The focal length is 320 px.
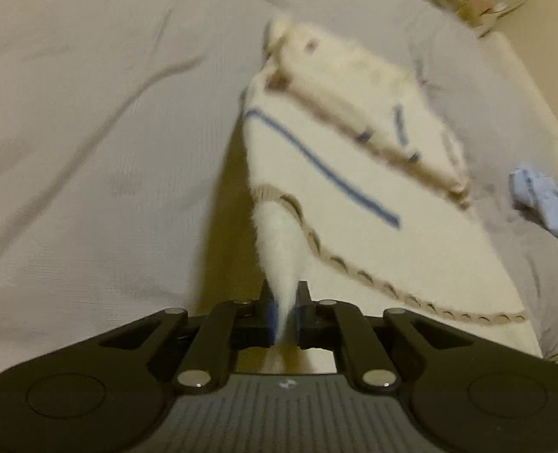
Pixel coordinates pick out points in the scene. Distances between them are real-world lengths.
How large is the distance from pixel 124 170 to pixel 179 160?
50 mm

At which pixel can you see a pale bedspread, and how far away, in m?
(81, 132), 0.222 m

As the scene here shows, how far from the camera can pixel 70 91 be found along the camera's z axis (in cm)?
22.7

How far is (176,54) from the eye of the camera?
309 millimetres

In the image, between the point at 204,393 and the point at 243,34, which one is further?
the point at 243,34

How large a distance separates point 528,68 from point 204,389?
188.0 cm

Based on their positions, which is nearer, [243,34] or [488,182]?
[243,34]

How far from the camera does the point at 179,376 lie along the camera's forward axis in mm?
62

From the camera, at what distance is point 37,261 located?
0.172m

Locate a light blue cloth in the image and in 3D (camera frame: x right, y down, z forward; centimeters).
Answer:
(548, 204), at (79.3, -5.7, 68.8)

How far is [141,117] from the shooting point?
0.260 m

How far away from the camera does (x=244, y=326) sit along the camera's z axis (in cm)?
9.6

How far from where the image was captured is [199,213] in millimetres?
254

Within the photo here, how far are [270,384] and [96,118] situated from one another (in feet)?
0.872

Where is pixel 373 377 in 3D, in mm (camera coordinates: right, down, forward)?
(20, 33, 62)

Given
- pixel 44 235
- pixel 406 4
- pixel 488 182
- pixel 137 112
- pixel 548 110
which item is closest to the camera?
pixel 44 235

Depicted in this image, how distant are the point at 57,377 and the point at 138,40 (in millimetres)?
355

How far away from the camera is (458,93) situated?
674mm

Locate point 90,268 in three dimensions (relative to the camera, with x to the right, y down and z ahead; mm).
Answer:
(-132, 30, 193)

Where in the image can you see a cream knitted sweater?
[361,204]
